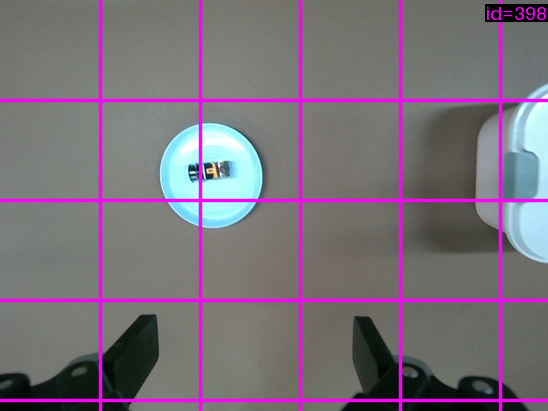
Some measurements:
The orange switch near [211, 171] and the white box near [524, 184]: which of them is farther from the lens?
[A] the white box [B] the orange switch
B
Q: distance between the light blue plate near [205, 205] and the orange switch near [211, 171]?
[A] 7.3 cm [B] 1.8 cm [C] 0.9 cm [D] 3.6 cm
A
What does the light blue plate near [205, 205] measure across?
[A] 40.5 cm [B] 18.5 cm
B
